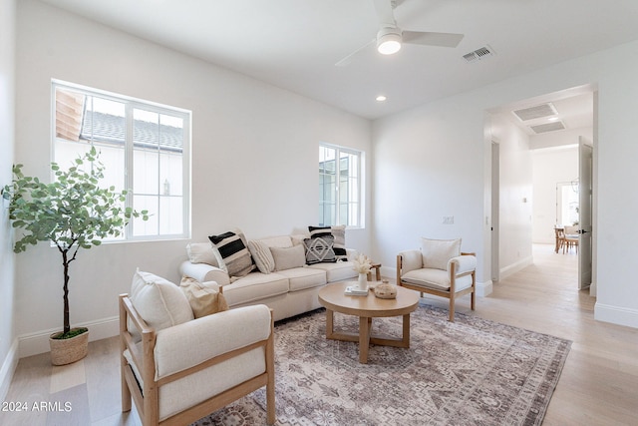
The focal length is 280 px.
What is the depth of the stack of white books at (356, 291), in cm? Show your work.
Opposite edges: (344, 290), (368, 291)
Physical size ≈ 22.3 cm
Size in pixels = √((368 - 344)² + (291 - 290)²) = 24 px
Distance = focal length · physical size / size in pixels = 280 · 22.3 / 24 = 260.2 cm
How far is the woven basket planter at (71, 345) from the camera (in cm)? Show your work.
Opposite edges: (49, 347), (88, 347)
Physical size ≈ 31.1 cm
Size in pixels = 88 - 49 = 39 px
Distance = focal length · physical size / size in pixels = 280 · 31.1 / 39 = 223.3 cm
